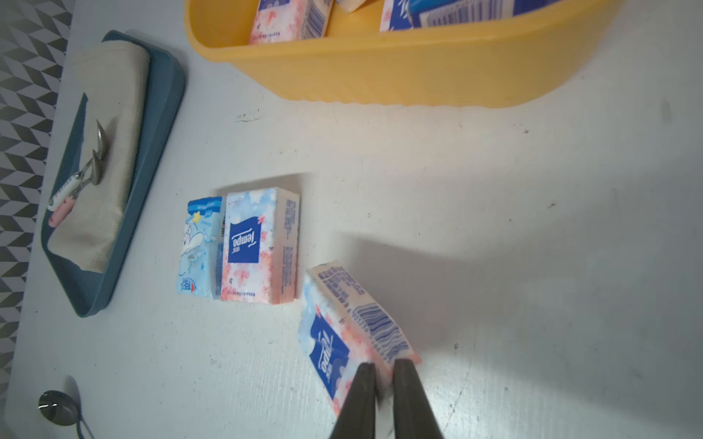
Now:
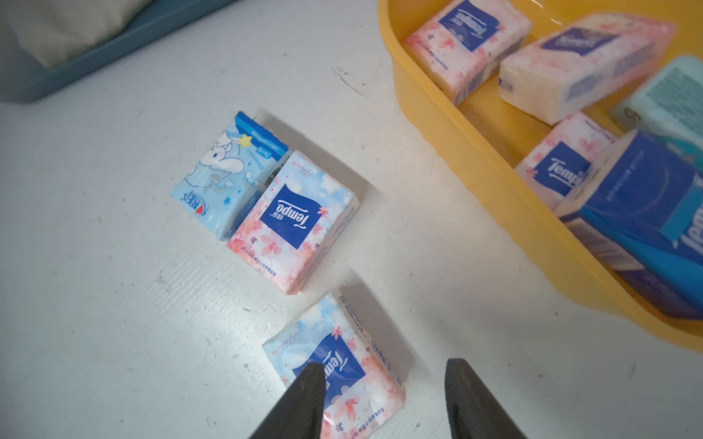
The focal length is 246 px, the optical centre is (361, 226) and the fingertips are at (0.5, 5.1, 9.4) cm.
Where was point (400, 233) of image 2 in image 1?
[341, 189]
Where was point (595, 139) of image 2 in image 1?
out of view
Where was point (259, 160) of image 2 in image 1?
[208, 221]
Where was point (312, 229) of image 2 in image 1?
[260, 239]
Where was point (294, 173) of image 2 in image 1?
[232, 210]
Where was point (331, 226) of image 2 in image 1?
[273, 225]
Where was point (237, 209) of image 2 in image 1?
[212, 267]
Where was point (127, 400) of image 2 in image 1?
out of view
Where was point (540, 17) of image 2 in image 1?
out of view
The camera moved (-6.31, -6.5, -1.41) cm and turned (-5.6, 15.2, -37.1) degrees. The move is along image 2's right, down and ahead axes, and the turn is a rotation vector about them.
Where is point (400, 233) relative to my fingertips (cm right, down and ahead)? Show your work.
In image 1: (341, 189)
Lens distortion: small
Corrected for the turn = (341, 189) rotated by (5.6, -15.2, 37.1) degrees = (313, 137)
Disparity in y = 137 - 233 = -96 px
Pixels from centre = 137 - 226 = -89 px
Depth = (focal length · move down - pixels from centre · move ahead) / disparity = (246 · (-6.5) - (-89) · (-1.41)) / (-96) = (-1599 - 125.49) / (-96) = -1724.49 / (-96) = 18.0 cm
Right of the camera = (x - centre x) · depth / focal length = (400 - 361) · 18.0 / 246 = 2.9 cm
Down from the camera = (y - centre y) · depth / focal length = (233 - 226) · 18.0 / 246 = 0.5 cm
From the fingertips = (right, down, depth) - fingertips = (2.9, 0.5, 18.0) - (0.5, 5.1, 9.4) = (2.4, -4.6, 8.6) cm
Between the fingers? no
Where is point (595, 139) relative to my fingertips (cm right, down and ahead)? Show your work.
In image 1: out of view, so can't triangulate
Depth ≈ 15.0 cm
Right of the camera ≈ 14.2 cm
Down from the camera ≈ -5.0 cm
From the fingertips = (right, down, depth) - fingertips = (14.2, -5.0, 15.0) - (0.5, 5.1, 9.4) = (13.7, -10.1, 5.6) cm
Between the fingers? no
